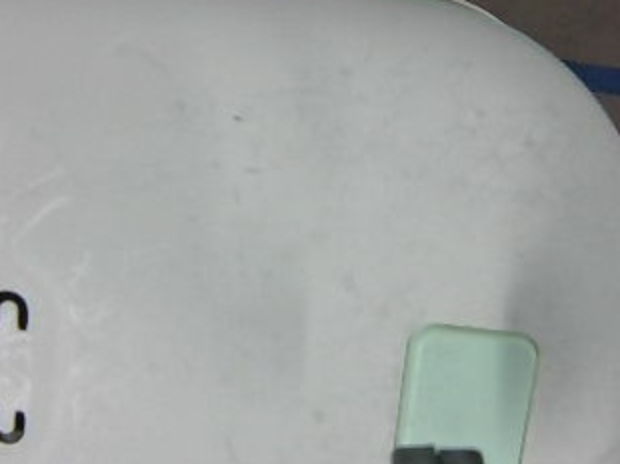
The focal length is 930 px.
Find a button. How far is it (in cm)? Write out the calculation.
Pixel: (471, 391)
Endpoints: (399, 412), (526, 430)
Apparent size = √((526 − 399)² + (430 − 412)²) = 128 px
Real size ≈ 2.6 cm
Distance = focal length × real size / apparent size = 930 × 2.6 / 128 = 18.9 cm
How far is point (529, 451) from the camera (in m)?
0.189
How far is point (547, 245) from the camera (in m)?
0.179
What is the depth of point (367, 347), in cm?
18.3
